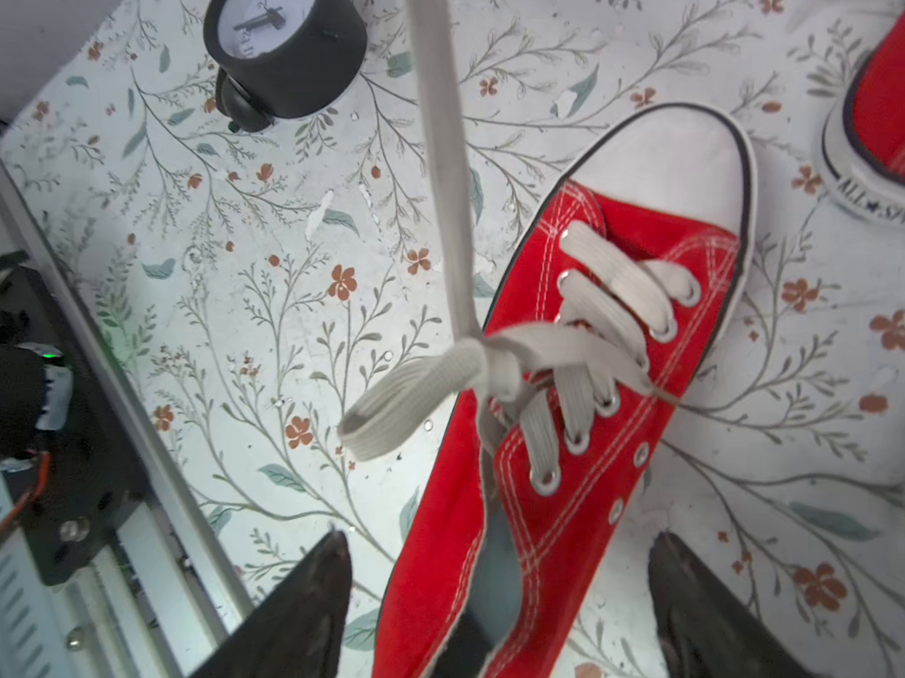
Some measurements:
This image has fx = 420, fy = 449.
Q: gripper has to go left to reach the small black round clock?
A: yes
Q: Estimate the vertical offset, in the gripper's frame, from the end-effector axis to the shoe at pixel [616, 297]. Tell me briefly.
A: Go 27 mm up.
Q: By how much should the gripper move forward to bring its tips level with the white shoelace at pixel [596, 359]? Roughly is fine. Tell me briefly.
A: 50 mm more.
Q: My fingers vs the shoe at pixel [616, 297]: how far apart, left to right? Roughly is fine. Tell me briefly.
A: I'd say 41 mm right.
